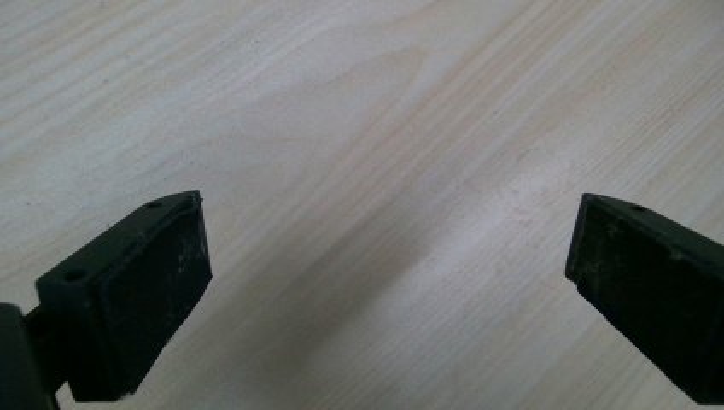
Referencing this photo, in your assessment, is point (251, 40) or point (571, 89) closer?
point (251, 40)

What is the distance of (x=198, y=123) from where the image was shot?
12.7 cm

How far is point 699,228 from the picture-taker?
0.164 m

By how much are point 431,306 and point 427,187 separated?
0.148 feet

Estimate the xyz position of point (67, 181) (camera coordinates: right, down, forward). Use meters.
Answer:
(-0.095, -0.008, 0.118)

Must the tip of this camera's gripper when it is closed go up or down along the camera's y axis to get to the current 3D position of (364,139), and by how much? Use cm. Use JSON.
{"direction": "up", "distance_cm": 2.7}

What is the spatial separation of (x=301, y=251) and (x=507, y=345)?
0.288 ft

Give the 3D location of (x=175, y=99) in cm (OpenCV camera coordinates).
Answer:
(-6.4, -3.6, 12.6)

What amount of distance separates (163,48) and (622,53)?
0.189 metres

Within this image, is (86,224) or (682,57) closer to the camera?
(86,224)

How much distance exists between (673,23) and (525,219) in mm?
122

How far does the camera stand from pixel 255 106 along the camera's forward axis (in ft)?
0.431

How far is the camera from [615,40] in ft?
0.537

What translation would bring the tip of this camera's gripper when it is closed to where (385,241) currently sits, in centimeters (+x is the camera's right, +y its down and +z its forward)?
(-0.1, 1.1, 2.6)

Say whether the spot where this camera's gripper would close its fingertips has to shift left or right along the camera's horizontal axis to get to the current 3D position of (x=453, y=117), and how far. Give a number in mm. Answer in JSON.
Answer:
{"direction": "right", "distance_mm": 26}

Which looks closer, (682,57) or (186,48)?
(186,48)

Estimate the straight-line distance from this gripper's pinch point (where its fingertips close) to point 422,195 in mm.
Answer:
33

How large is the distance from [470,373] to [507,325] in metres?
0.023

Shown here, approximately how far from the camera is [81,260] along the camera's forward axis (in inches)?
2.44

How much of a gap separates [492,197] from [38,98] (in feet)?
0.530

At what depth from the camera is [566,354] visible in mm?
148

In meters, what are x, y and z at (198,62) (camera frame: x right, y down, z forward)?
(-0.057, -0.050, 0.129)

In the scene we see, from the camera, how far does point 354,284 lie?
0.440ft

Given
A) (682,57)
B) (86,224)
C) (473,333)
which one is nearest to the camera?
(86,224)

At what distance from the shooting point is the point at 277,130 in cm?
13.2

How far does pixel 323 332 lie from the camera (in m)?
0.131

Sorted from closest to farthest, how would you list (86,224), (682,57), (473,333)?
1. (86,224)
2. (473,333)
3. (682,57)
